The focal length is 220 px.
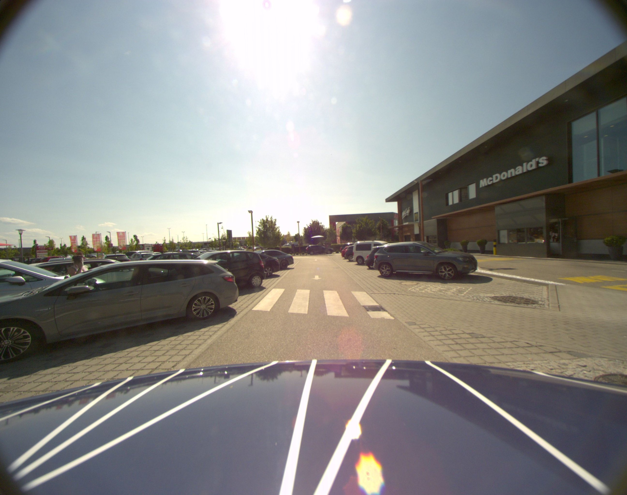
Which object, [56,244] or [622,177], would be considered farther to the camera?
[56,244]

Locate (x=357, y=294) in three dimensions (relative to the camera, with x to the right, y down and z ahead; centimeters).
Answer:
(158, 163, 811)

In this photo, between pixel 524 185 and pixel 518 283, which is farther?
pixel 524 185

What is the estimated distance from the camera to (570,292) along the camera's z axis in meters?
6.23

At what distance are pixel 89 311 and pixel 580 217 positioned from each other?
20.9 meters

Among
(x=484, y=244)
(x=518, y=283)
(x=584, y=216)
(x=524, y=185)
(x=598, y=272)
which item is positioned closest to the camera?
(x=518, y=283)

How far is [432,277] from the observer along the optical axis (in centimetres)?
1013

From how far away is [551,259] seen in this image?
1308cm

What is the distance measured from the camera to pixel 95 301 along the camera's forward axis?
3883 millimetres

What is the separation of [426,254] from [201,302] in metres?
8.44

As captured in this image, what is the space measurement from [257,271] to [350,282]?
14.1 feet

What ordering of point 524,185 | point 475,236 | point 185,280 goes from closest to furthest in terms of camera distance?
point 185,280, point 524,185, point 475,236

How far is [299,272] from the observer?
14.7 metres

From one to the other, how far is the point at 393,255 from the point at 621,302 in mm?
6339

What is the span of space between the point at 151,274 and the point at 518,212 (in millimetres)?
20153

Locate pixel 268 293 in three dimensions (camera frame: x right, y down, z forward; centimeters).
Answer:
(-180, 169, 850)

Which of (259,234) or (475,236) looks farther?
(259,234)

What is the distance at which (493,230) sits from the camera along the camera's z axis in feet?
60.5

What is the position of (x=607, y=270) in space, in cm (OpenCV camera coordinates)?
(1260, 87, 948)

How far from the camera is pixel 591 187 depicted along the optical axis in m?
11.5

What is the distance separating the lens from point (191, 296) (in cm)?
489

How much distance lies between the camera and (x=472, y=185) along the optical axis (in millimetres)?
20994

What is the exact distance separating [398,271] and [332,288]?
3252 millimetres
